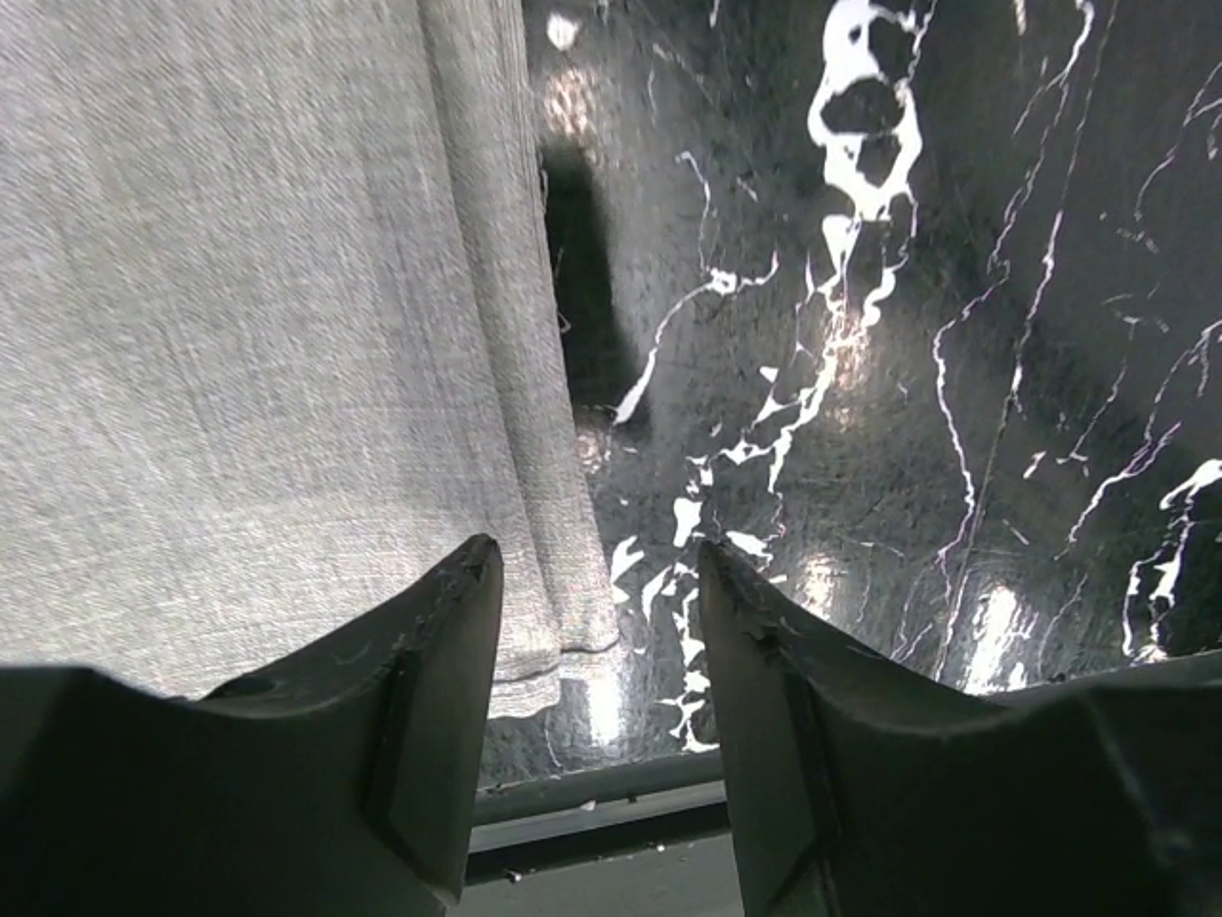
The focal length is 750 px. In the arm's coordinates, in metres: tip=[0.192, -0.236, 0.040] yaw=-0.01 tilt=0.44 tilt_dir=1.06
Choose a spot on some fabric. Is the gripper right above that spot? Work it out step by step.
Fabric: pixel (281, 371)
Going straight down, the gripper lands at: (577, 488)
Error right in the picture: about -0.060 m
Error up in the picture: about 0.032 m
Picture right, in the arm's axes = (cos(yaw), sin(yaw)) = (cos(-0.01), sin(-0.01)) = (1.000, -0.010)
Picture up, in the arm's axes = (-sin(yaw), cos(yaw)) = (0.010, 1.000)
Move = error right * picture right + error up * picture up = -0.060 * (1.000, -0.010) + 0.032 * (0.010, 1.000) = (-0.060, 0.033) m
New position = tip + move = (0.192, -0.236) + (-0.060, 0.033) = (0.132, -0.203) m
Distance to move = sqrt((-0.060)^2 + 0.033^2) = 0.068 m
Lined up (within 0.02 m)? 0.068 >= 0.02, so no
